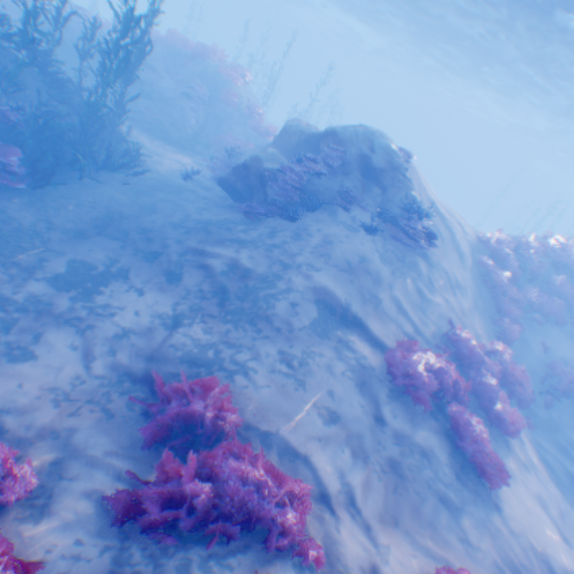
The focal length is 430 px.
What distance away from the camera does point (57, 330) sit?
26.9ft

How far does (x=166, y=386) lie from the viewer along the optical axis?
708 centimetres

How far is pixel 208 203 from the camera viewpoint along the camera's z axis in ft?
44.5

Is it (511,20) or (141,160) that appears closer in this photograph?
(141,160)

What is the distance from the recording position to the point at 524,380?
12492 mm

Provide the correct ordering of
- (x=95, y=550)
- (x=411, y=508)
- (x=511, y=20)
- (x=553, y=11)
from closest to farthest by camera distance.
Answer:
(x=95, y=550), (x=411, y=508), (x=553, y=11), (x=511, y=20)

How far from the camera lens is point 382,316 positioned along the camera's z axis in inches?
419

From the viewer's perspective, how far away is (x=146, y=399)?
746 cm

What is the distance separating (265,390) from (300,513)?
241 centimetres

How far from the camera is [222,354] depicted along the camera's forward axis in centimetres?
851

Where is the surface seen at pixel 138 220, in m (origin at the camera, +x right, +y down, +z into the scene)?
(-3.88, -1.77, 11.31)

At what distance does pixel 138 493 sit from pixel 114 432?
1.52 metres

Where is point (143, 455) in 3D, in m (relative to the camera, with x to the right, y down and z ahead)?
(-2.06, 2.41, 6.51)

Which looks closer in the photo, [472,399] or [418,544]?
[418,544]

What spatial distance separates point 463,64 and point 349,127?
92.1ft

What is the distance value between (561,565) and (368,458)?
4.63 m

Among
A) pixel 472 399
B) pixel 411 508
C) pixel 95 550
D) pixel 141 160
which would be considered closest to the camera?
pixel 95 550

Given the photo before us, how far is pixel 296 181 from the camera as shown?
12190 mm

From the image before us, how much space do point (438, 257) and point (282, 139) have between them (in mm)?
7292

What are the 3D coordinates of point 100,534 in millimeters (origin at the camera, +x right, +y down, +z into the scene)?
(-2172, 2864, 5359)

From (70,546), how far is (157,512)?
0.95 m

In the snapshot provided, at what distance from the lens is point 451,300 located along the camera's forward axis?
508 inches

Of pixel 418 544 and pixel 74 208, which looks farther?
pixel 74 208
